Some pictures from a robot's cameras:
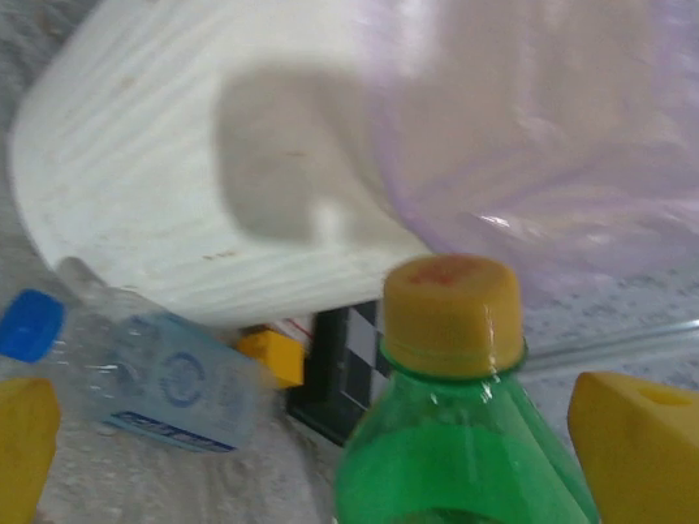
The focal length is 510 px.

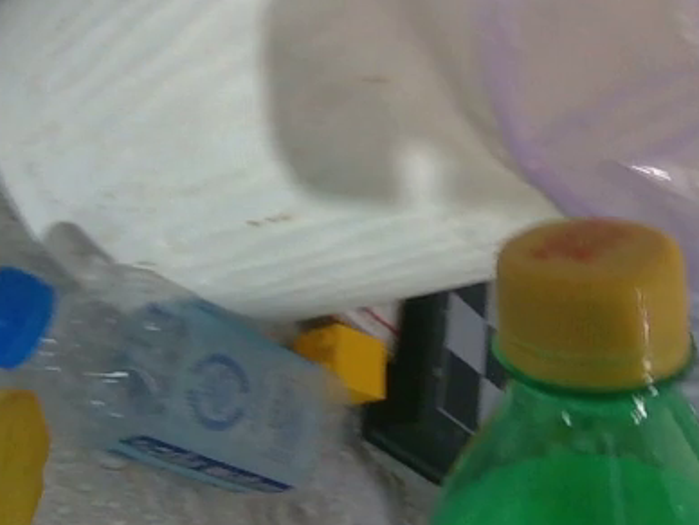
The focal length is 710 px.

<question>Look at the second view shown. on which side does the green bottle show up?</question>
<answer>Right</answer>
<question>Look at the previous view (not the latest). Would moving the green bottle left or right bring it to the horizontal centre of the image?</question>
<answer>Left</answer>
